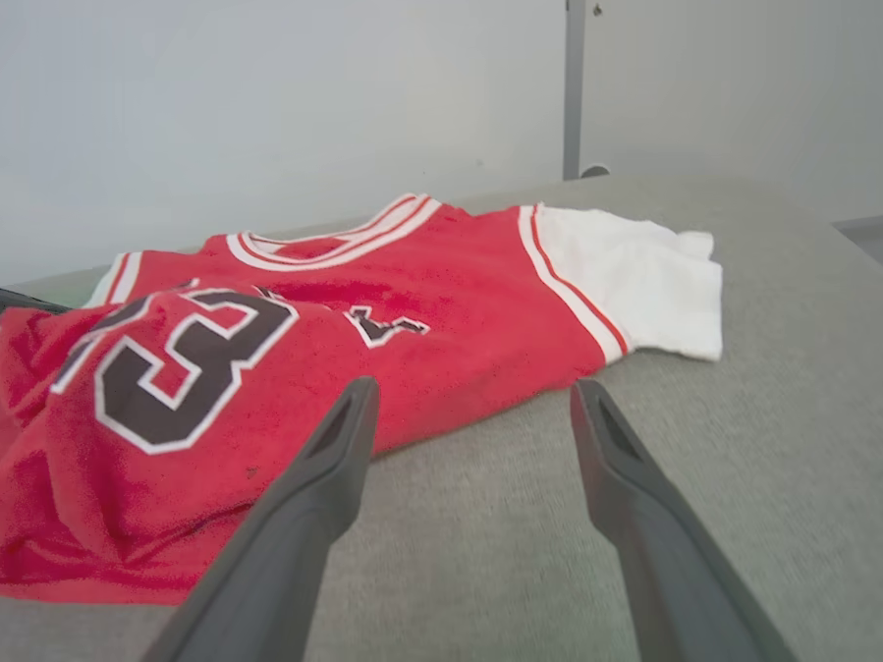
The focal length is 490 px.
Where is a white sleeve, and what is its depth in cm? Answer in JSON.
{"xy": [641, 270], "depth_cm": 26.5}
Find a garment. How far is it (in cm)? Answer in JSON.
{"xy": [166, 388], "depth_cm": 17.4}
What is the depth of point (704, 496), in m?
0.200
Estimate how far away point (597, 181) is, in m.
0.437
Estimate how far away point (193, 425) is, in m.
0.172
